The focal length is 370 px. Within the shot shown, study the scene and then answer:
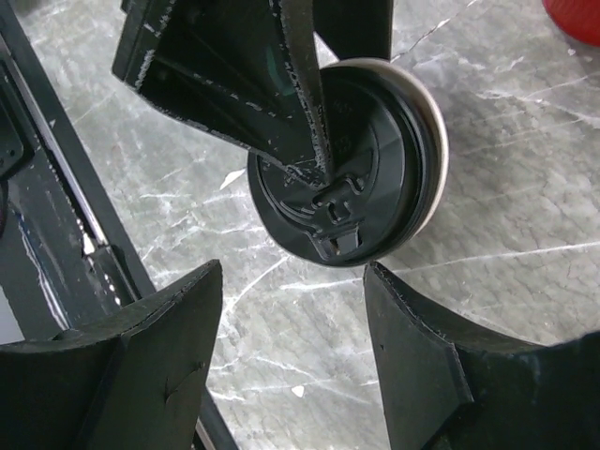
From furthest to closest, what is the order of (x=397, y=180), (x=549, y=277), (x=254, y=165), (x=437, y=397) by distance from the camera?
(x=549, y=277) > (x=254, y=165) > (x=397, y=180) > (x=437, y=397)

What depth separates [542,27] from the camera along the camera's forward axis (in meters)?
0.24

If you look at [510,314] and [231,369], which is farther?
[231,369]

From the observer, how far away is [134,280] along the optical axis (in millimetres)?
334

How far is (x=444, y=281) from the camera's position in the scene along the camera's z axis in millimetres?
258

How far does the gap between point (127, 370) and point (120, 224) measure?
30.3cm

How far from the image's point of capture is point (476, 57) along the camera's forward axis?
0.25m

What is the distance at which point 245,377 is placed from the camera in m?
0.30

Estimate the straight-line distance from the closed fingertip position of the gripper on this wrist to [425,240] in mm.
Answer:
144

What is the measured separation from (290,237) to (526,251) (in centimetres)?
17.3

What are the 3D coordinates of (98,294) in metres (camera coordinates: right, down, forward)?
(-0.194, 0.067, 0.340)

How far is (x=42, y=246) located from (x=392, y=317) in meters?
0.38

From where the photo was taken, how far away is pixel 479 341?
0.07 metres

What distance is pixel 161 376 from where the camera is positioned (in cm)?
8.7

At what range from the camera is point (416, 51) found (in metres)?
0.27

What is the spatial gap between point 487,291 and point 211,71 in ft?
0.74

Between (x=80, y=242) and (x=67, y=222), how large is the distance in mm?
24

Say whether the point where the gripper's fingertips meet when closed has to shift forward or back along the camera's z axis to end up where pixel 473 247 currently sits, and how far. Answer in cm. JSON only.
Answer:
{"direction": "forward", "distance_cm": 10.4}

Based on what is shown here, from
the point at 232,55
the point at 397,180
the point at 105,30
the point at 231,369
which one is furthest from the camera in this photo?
the point at 105,30

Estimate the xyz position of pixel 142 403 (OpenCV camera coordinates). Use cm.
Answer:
(-3.5, 3.8, 7.7)

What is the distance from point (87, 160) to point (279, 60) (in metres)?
0.32

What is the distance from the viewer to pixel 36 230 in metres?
0.36

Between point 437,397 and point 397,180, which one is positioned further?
point 397,180

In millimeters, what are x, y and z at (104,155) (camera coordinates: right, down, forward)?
(-191, -64, 344)

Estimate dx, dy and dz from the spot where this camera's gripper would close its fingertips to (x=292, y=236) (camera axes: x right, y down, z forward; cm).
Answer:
(-0.1, -1.2, 1.5)

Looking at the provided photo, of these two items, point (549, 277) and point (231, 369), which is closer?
point (549, 277)

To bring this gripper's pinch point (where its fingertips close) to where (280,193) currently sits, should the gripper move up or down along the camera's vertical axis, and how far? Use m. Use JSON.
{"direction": "up", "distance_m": 0.032}
